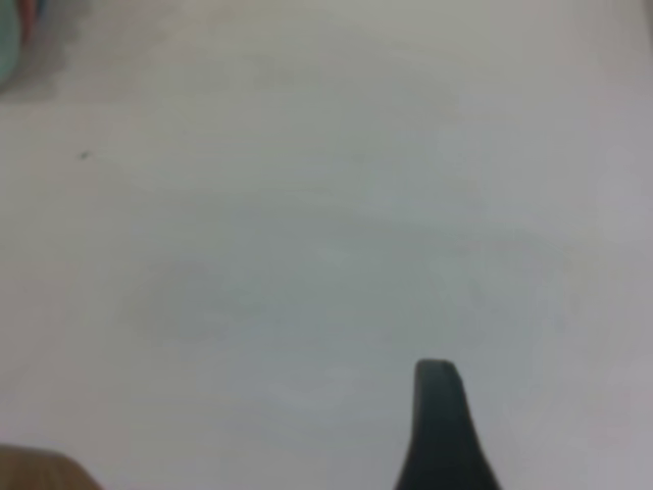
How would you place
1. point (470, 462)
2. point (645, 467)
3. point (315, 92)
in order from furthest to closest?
1. point (315, 92)
2. point (645, 467)
3. point (470, 462)

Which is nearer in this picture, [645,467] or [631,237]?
[645,467]

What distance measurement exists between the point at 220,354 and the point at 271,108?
0.788ft

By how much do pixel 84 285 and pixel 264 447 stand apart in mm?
188

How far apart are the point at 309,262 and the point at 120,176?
182 mm

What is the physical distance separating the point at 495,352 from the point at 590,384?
6.6 centimetres

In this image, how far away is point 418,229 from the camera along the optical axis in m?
0.503

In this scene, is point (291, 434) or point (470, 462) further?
point (291, 434)

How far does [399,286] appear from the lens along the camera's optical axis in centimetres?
47.6

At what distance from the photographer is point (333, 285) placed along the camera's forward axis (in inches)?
18.75

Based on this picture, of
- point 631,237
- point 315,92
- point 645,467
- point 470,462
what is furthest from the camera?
point 315,92

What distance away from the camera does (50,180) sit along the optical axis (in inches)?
20.76

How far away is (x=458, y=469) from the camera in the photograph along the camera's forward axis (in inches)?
3.46

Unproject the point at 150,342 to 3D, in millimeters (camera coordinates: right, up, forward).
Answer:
(-124, -67, 452)

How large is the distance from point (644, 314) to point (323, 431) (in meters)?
0.253

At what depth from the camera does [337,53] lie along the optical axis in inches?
23.86

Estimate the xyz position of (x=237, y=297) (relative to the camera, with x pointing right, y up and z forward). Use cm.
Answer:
(-6.4, -3.6, 47.1)

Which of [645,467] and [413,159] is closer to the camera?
[645,467]

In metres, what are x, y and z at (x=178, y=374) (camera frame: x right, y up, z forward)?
(-0.101, -0.088, 0.440)

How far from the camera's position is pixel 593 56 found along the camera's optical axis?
603mm

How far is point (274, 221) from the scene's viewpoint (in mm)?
507

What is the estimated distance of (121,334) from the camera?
45.5 centimetres

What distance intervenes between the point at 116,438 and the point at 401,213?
272mm
